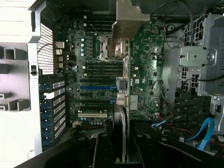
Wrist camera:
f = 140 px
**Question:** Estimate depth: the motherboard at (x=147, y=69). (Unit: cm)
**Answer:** 40.5 centimeters.

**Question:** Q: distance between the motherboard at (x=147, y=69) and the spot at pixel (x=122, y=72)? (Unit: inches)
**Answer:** 2.9 inches.

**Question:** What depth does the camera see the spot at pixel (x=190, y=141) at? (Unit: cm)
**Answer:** 34.4 centimeters.

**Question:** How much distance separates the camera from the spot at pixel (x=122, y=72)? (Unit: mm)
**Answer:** 405 millimeters.

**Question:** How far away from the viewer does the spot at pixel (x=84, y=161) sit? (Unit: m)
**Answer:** 0.098 meters.

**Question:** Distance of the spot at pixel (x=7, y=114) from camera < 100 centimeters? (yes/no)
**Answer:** Yes.

